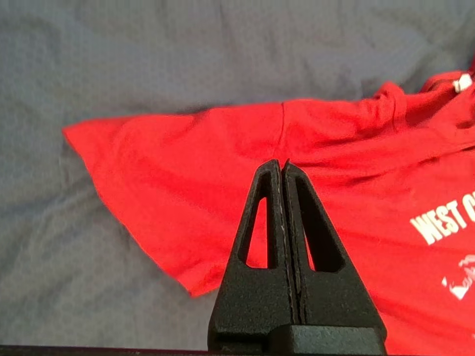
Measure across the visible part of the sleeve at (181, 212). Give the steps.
Real span: about 13.1 cm
Endpoints: (172, 114), (189, 291)
Apparent span = sqrt((189 - 172)^2 + (291 - 114)^2) = 178 px
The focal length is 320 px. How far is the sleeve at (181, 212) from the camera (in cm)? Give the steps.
Distance from the camera = focal length * real span / apparent span = 320 * 13.1 / 178 = 23.6 cm
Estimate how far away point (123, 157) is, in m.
0.23
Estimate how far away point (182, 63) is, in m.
0.26
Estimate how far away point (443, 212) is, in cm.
28.9
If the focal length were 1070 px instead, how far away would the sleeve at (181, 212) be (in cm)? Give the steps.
Distance from the camera = focal length * real span / apparent span = 1070 * 13.1 / 178 = 78.7 cm
